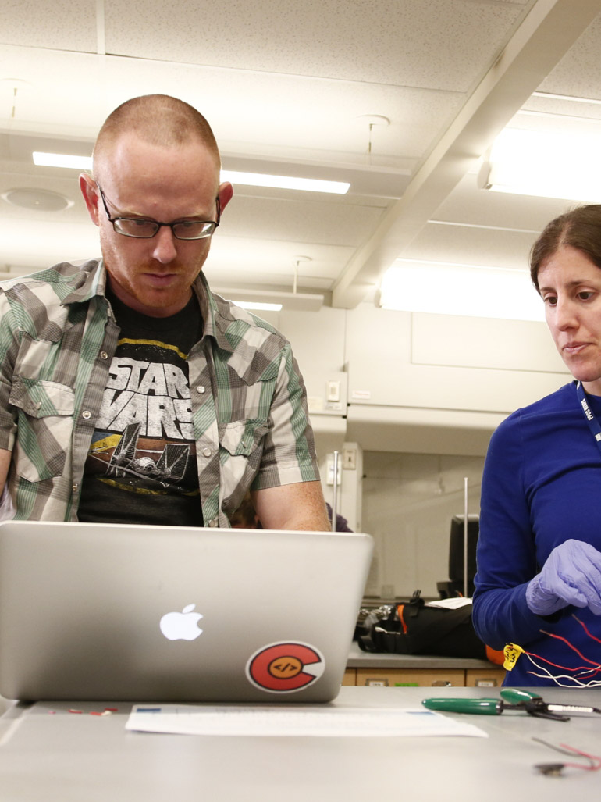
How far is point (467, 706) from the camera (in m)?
0.84
